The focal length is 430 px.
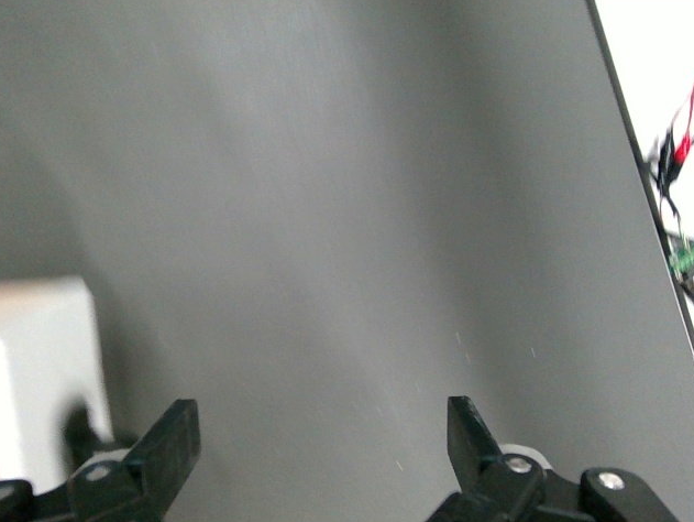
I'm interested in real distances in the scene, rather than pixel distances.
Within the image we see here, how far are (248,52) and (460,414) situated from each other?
0.309m

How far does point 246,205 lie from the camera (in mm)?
349

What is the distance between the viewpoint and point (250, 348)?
0.368 metres

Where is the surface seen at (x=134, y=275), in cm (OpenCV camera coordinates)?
(-17.3, 1.2, 34.7)

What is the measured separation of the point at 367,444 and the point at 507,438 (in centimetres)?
13.9

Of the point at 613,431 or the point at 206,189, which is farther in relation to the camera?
the point at 613,431

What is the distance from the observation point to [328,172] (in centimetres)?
35.2

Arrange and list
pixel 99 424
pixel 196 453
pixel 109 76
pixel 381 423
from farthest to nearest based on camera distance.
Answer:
pixel 381 423 > pixel 99 424 > pixel 109 76 > pixel 196 453

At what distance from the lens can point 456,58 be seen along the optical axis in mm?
350

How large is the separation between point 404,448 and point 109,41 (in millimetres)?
420

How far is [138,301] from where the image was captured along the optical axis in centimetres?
35.1

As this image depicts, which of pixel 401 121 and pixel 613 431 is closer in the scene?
pixel 401 121

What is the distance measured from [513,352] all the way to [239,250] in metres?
0.267

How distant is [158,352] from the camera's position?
1.180 ft

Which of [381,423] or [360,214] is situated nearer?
[360,214]

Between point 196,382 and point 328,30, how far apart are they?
310 mm

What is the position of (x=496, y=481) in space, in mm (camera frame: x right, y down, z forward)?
(35, 52, 99)

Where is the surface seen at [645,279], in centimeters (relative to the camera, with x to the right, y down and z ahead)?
(28.5, 1.7, 40.1)

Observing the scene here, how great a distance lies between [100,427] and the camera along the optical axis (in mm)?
347

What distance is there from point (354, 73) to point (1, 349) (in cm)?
29.5

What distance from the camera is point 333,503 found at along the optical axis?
15.78 inches

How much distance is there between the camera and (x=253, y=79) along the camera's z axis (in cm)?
33.4

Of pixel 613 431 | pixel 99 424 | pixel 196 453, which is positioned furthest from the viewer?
pixel 613 431
